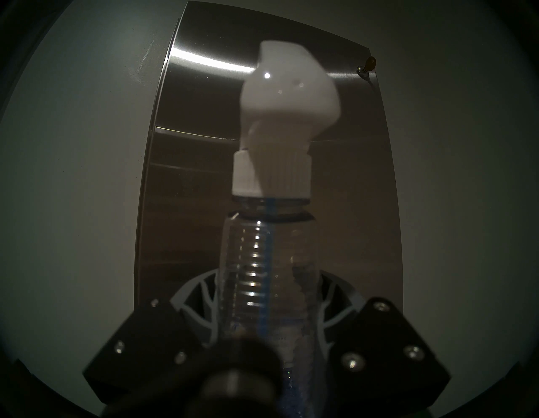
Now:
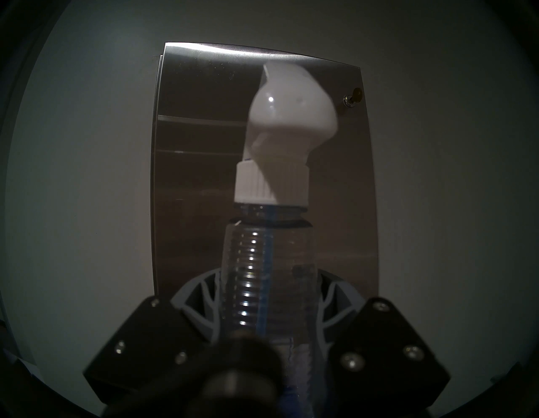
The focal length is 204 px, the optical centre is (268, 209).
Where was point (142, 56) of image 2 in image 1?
[160, 19]
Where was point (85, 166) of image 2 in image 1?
[82, 107]
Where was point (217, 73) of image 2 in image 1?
[235, 27]
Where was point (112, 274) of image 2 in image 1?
[87, 227]
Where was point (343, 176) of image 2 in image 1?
[361, 136]
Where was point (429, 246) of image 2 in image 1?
[442, 235]
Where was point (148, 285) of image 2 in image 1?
[128, 244]
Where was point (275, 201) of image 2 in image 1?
moved
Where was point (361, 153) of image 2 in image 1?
[376, 119]
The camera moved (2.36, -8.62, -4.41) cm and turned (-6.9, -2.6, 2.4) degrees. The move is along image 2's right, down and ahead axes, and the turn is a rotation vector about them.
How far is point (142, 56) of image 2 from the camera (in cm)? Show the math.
In image 1: (160, 19)
Lens distortion: too large to triangulate
Depth by eye: about 27.5 cm
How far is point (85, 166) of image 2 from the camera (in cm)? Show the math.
In image 1: (82, 107)
Lens distortion: too large to triangulate
Depth by eye: about 25.2 cm
